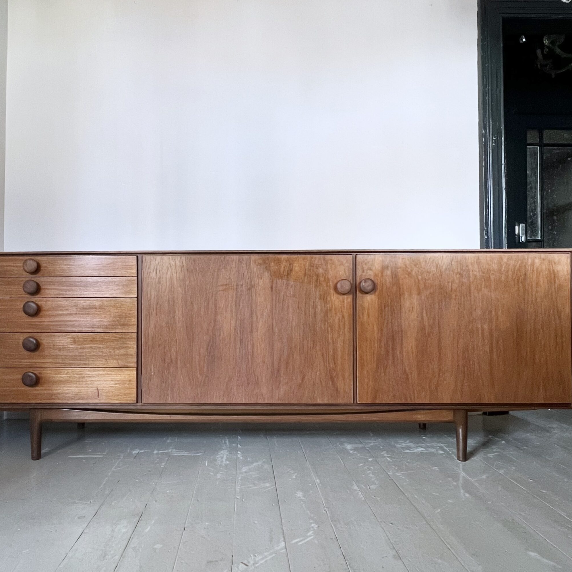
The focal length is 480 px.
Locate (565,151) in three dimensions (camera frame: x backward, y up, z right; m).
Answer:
(-3.87, 1.03, 2.14)

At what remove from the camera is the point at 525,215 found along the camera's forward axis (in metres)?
3.67

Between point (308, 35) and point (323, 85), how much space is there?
23cm

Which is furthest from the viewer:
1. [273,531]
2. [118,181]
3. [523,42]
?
[523,42]

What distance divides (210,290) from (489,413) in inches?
59.6

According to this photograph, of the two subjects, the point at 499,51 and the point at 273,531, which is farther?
the point at 499,51

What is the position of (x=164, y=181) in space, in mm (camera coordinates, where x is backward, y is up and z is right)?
(-2039, 446, -523)

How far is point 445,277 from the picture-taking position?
4.89ft

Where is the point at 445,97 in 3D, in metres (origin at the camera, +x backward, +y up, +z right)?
(-2.16, 0.82, 0.69)

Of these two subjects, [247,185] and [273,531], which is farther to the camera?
[247,185]

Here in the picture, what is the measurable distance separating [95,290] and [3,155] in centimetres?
99

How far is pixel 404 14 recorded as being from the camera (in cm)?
217

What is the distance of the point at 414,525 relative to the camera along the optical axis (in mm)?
1068

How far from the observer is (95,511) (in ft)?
3.63

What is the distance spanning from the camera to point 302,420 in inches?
58.7

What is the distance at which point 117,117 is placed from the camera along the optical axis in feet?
6.68

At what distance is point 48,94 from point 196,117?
2.11ft

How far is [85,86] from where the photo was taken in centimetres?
203

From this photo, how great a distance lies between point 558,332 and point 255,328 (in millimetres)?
909

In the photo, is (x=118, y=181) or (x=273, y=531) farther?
(x=118, y=181)

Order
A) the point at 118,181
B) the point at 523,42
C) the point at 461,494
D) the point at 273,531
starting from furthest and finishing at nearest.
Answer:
1. the point at 523,42
2. the point at 118,181
3. the point at 461,494
4. the point at 273,531

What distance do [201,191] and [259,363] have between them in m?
0.92

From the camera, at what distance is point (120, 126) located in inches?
80.1
